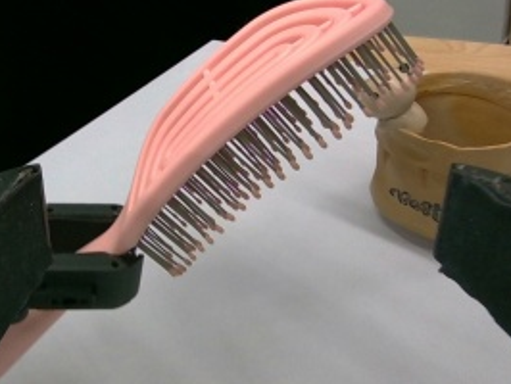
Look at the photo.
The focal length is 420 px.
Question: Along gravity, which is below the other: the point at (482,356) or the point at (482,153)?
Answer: The point at (482,356)

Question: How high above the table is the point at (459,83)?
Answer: 7.1 centimetres

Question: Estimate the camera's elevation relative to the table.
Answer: 22.3 centimetres

